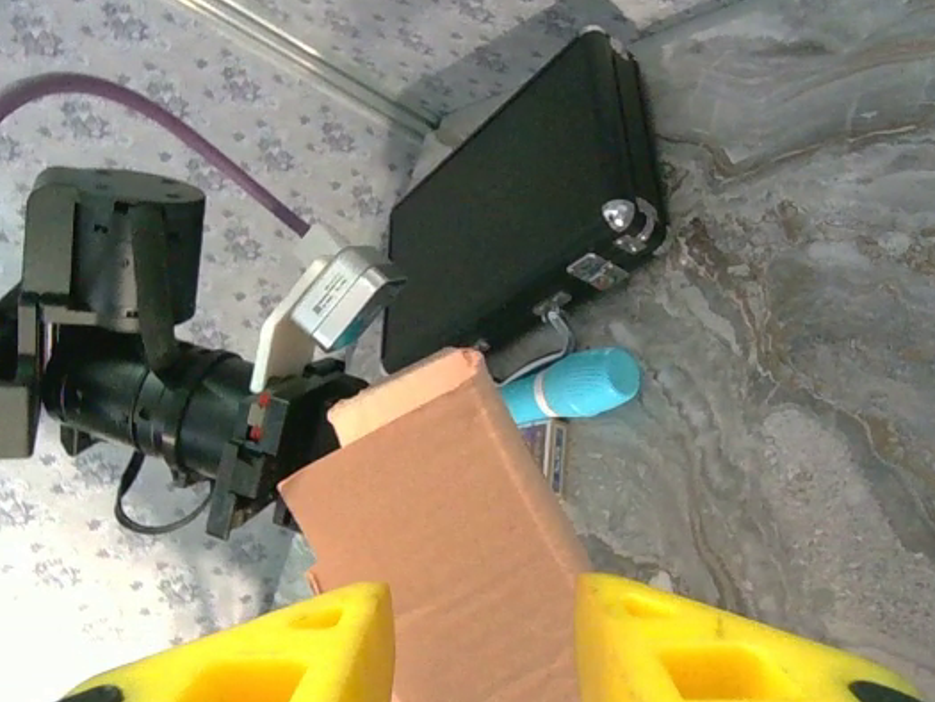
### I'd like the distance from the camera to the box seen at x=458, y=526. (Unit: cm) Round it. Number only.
13

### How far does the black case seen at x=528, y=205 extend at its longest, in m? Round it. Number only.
0.31

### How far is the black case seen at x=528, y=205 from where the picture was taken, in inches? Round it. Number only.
21

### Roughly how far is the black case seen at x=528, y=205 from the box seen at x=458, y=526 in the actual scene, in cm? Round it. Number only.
43

